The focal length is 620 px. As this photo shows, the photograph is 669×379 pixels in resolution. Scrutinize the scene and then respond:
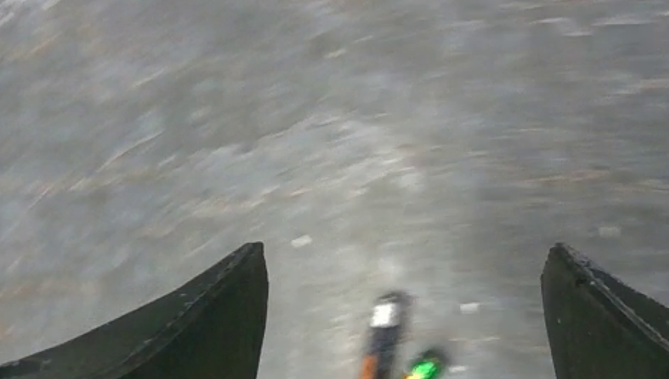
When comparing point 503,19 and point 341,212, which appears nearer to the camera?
point 503,19

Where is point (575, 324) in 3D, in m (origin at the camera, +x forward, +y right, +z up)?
(0.114, 0.047, -0.026)

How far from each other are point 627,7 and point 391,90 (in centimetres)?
8.8

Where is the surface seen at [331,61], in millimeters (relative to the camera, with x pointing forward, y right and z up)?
(241, 0, 50)

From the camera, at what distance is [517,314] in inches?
8.46

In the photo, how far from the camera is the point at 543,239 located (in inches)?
8.25

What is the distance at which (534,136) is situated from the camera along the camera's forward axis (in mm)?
209

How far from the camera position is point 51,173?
30.5cm

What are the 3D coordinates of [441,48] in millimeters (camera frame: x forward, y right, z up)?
(222, 40, 52)

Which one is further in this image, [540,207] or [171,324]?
[540,207]

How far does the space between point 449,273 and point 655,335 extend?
0.141m

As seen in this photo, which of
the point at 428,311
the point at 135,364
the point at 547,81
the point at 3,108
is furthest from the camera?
the point at 3,108

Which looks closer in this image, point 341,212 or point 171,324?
point 171,324

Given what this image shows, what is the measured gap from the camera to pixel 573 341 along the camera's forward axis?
116 mm

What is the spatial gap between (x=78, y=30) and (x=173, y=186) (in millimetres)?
87

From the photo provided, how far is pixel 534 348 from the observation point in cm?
21.3

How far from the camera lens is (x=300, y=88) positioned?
0.812ft

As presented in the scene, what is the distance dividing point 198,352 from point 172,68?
0.193 metres

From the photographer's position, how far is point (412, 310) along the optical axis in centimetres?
23.2

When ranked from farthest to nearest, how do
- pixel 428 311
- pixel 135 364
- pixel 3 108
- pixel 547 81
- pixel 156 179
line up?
pixel 3 108 > pixel 156 179 > pixel 428 311 > pixel 547 81 > pixel 135 364

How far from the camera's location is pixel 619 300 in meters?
0.099

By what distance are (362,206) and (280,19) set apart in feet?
0.270

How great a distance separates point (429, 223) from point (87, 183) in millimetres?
164
